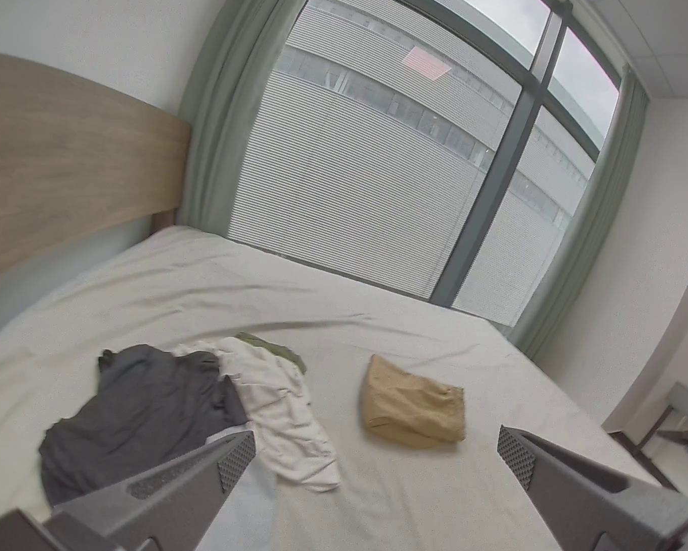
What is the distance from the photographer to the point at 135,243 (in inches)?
36.46

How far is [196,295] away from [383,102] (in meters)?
1.284

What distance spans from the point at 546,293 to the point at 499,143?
107.0 centimetres

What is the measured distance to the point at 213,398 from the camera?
368 millimetres

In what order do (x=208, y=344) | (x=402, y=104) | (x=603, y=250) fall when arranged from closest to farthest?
(x=208, y=344) → (x=402, y=104) → (x=603, y=250)

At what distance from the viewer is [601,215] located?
1400 millimetres

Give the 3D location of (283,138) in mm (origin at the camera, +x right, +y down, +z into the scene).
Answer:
(-313, -694, 1250)

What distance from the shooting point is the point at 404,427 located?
1.488 feet

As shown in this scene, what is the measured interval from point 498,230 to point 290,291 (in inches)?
52.83

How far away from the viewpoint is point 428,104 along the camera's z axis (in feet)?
4.205

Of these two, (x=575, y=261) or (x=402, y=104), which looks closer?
(x=402, y=104)

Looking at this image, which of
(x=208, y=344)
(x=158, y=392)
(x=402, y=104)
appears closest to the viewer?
(x=158, y=392)

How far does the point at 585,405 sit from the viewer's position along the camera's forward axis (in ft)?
4.108

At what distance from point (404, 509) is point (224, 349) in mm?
444

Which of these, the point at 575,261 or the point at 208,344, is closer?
the point at 208,344

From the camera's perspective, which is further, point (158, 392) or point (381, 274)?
point (381, 274)

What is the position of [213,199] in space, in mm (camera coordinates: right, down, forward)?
(-615, -361, 1161)

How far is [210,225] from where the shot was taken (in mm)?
1206

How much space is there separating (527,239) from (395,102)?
1.220 metres

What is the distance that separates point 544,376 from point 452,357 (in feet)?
2.156

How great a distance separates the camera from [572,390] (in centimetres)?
138.2

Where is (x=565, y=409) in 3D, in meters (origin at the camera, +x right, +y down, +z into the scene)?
(0.924, 0.543, 0.769)

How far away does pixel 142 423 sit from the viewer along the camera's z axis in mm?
270
